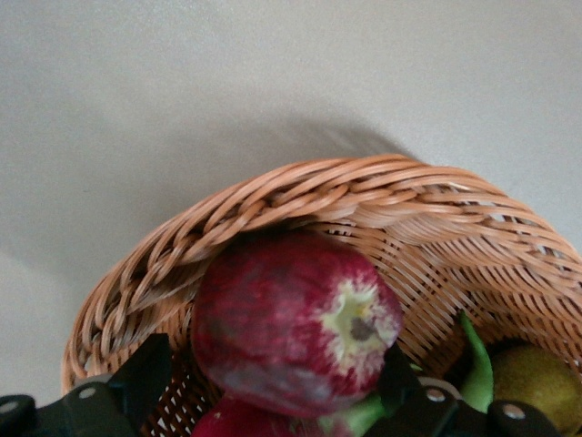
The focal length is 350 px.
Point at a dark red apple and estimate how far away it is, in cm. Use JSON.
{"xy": [291, 319], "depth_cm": 11.2}
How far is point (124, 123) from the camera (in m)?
0.172
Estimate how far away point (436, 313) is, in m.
0.212
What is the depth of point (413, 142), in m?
0.185
